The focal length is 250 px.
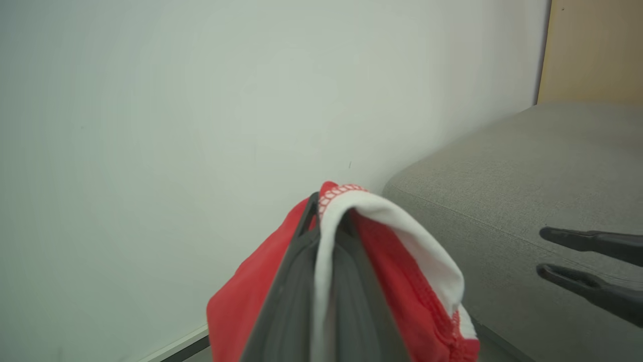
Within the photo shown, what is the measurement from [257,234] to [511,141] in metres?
0.751

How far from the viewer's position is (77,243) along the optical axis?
17.35 inches

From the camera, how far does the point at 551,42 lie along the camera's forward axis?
1.023 metres

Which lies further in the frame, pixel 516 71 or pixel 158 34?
pixel 516 71

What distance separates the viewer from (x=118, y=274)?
1.620ft

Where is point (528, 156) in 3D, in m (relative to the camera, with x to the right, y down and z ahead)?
(0.502, -0.090, 0.573)

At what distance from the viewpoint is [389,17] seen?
0.648m

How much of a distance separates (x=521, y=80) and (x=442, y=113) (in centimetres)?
60.9

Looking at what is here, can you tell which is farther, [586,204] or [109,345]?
[109,345]

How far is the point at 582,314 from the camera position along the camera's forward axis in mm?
338

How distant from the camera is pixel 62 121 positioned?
0.383 meters

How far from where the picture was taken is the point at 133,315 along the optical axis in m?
0.531

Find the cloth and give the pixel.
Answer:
[402,271]

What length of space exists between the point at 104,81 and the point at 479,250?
74.7 cm

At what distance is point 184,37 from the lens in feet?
1.435

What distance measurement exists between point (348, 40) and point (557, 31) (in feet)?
3.577

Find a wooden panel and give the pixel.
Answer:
[593,51]

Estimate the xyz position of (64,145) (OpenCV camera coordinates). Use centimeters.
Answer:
(-45.0, -8.3, 39.3)

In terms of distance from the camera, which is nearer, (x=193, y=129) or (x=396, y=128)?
(x=193, y=129)
